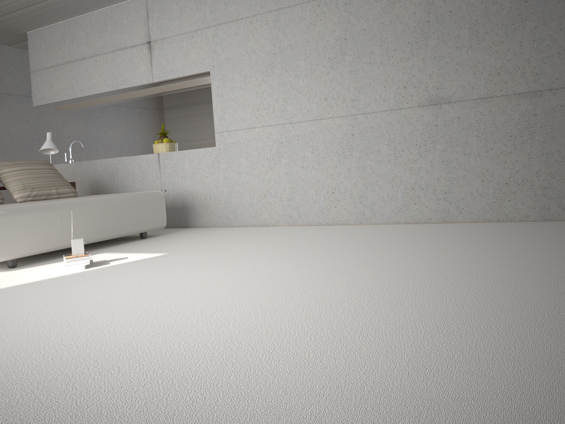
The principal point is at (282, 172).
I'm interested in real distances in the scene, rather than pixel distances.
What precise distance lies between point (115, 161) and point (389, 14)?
422 cm

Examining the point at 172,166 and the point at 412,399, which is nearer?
the point at 412,399

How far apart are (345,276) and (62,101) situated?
20.2ft

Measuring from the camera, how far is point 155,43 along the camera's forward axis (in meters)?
6.51

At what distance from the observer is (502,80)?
4.57 m

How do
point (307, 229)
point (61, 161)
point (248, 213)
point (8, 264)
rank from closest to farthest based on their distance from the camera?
point (8, 264) → point (307, 229) → point (248, 213) → point (61, 161)

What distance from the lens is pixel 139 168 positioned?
22.1 ft

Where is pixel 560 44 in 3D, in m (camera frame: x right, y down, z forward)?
(2.47, -1.14, 4.34)

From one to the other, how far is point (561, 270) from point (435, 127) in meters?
2.47

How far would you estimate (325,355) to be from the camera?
1676 mm

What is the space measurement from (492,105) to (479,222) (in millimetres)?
1118

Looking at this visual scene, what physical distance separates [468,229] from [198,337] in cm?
305

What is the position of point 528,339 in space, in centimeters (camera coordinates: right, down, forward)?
(85, 57, 168)

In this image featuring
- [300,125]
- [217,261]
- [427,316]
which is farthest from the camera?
[300,125]

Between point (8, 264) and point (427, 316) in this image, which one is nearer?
point (427, 316)

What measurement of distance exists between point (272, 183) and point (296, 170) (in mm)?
349

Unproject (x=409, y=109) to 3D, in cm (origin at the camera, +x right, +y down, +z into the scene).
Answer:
(130, -65, 498)

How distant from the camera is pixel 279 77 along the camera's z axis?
566cm

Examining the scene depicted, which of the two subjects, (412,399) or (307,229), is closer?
(412,399)

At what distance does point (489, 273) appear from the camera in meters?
2.67

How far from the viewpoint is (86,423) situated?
1.33 m

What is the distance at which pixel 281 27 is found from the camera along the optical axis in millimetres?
5620

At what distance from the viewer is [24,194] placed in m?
5.44
